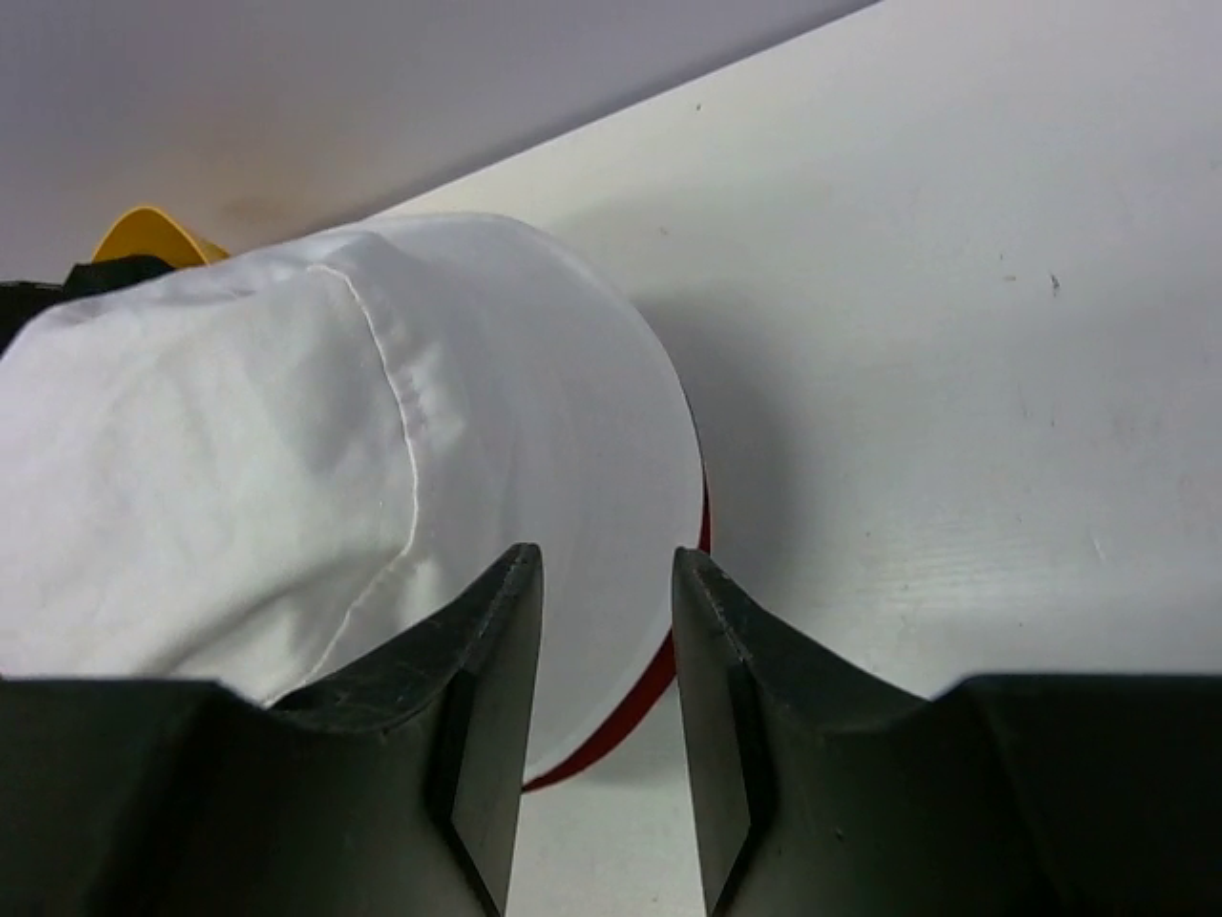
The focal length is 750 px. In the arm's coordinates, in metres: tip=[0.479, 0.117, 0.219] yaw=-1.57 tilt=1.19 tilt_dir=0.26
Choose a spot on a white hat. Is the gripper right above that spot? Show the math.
White hat: at (270, 453)
Going straight down, the gripper lands at: (864, 603)
Gap right in the picture: about -0.082 m
Gap up in the picture: about 0.026 m
Picture right, in the arm's axes = (cos(yaw), sin(yaw)) = (cos(-1.57), sin(-1.57)) = (0.001, -1.000)
Picture up, in the arm's axes = (-sin(yaw), cos(yaw)) = (1.000, 0.001)
Move = gap right * picture right + gap up * picture up = -0.082 * (0.001, -1.000) + 0.026 * (1.000, 0.001) = (0.026, 0.082) m
New position = tip + move = (0.479, 0.117) + (0.026, 0.082) = (0.505, 0.199) m
Distance to move = sqrt(0.026^2 + 0.082^2) = 0.086 m
Lined up (within 0.02 m)? 0.086 >= 0.02, so no
